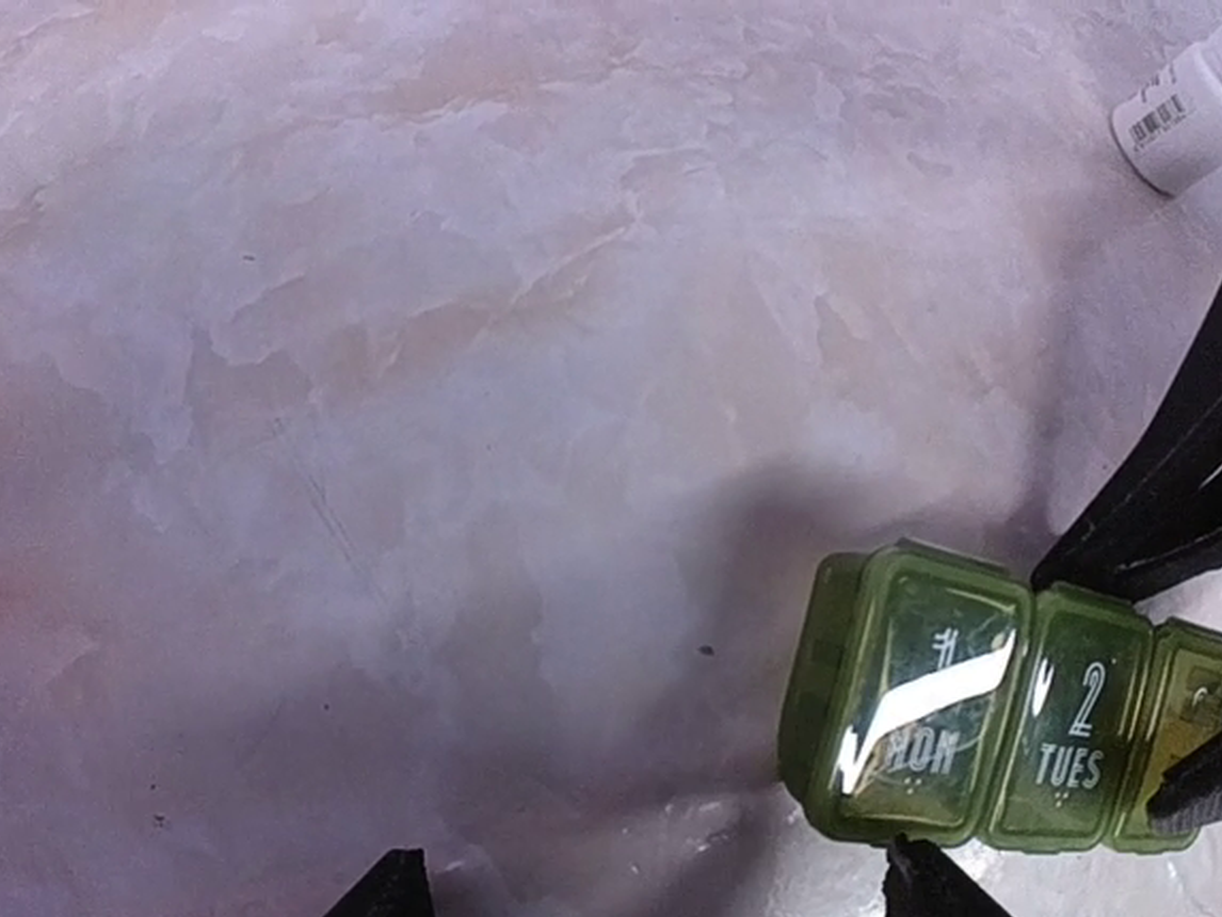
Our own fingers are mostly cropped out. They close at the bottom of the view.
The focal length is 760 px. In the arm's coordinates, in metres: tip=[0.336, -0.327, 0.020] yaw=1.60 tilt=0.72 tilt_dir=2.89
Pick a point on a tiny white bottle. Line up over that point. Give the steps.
Tiny white bottle: at (1214, 101)
Spot straight below the gripper: (638, 865)
Gap right in the image ≈ 0.148 m
Gap up in the image ≈ 0.164 m
Image right, in the arm's axes = (cos(yaw), sin(yaw)) = (cos(1.60), sin(1.60)) = (-0.029, 1.000)
Image up, in the arm's axes = (-sin(yaw), cos(yaw)) = (-1.000, -0.029)
Move = gap right × image right + gap up × image up = 0.148 × (-0.029, 1.000) + 0.164 × (-1.000, -0.029) = (-0.168, 0.143) m
New position = tip + move = (0.336, -0.327) + (-0.168, 0.143) = (0.168, -0.184) m
Distance to move = √((-0.168)² + 0.143²) = 0.221 m
Lined up already (within 0.02 m)? 0.221 ≥ 0.02, so no
